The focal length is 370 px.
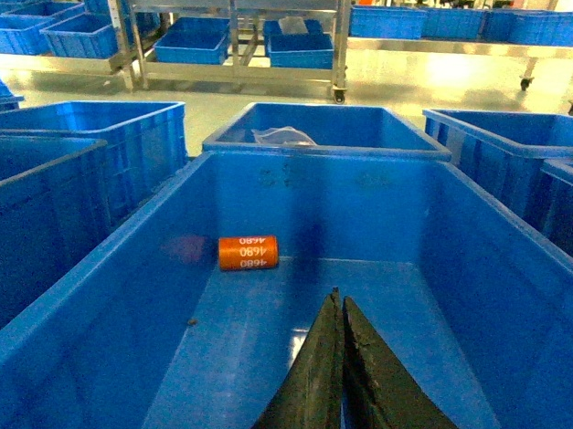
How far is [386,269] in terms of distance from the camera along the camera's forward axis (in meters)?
0.522

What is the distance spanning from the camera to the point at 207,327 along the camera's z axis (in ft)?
1.332

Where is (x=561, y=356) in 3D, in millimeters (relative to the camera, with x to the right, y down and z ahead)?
(177, 92, 232)

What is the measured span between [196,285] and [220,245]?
3.13 inches

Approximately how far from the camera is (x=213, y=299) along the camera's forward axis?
0.449 m

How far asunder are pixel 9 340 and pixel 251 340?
0.846ft

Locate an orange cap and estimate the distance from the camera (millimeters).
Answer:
(249, 251), 496 millimeters

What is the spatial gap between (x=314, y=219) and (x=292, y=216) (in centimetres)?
3.1

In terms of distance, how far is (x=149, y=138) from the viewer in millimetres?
753

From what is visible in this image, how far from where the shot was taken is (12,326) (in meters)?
0.172

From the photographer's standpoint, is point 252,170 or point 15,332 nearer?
point 15,332

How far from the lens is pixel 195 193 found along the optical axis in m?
0.419

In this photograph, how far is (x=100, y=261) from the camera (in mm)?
227

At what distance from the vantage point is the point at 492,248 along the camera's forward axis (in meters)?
0.328

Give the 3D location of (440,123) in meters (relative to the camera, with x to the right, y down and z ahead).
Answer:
(0.343, -0.202, 0.815)

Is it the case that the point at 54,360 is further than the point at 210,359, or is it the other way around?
the point at 210,359

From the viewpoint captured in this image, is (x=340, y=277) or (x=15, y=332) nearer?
(x=15, y=332)
